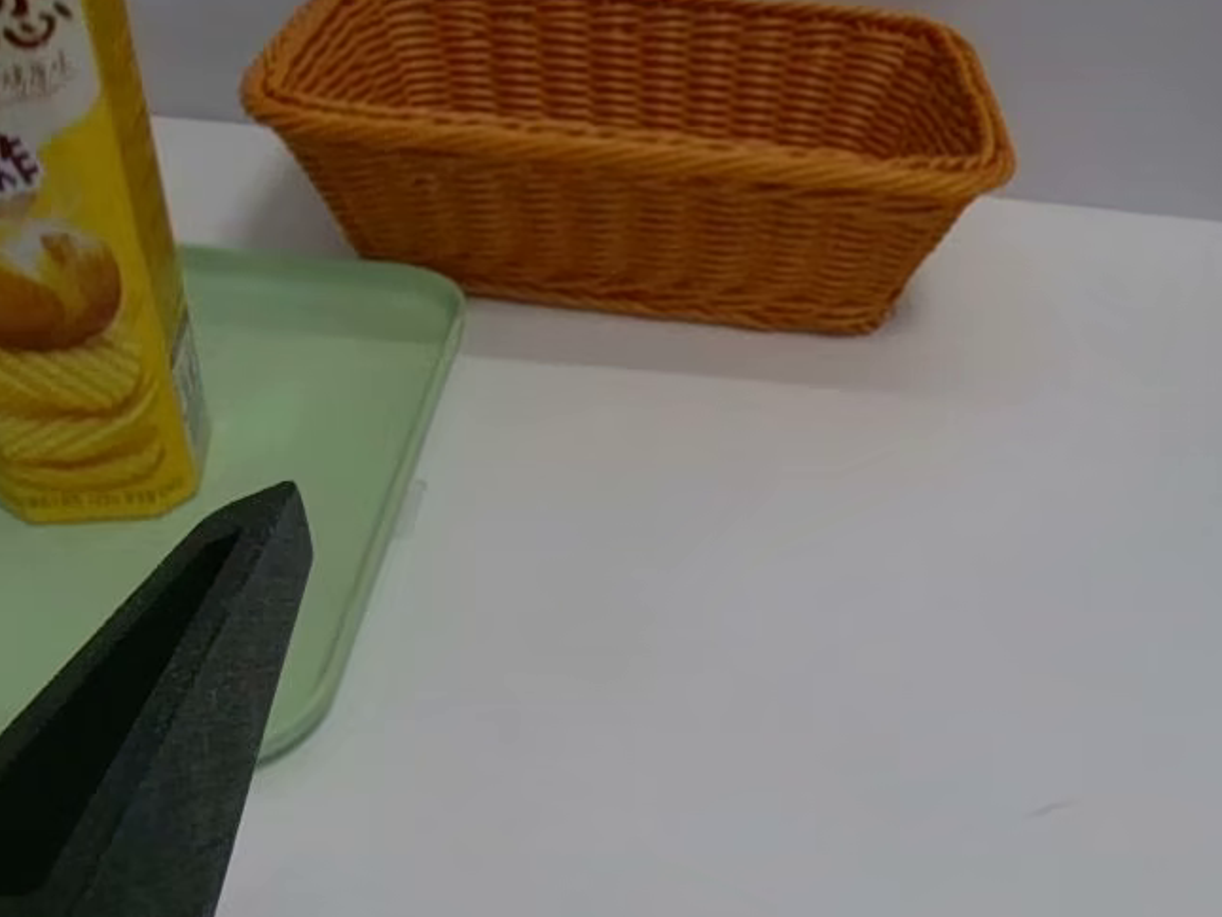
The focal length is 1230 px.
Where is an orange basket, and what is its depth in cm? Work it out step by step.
Position in the image: (620, 146)
Edge pixels: (246, 111), (994, 187)
Span in pixels = √((994 - 246)² + (187 - 111)²) = 752 px
Actual span ≈ 27.0 cm
Distance = focal length · actual span / span in pixels = 1230 · 27.0 / 752 = 44.2 cm
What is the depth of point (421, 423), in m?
0.43
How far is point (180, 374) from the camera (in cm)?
38.4
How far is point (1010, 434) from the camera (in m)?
0.47
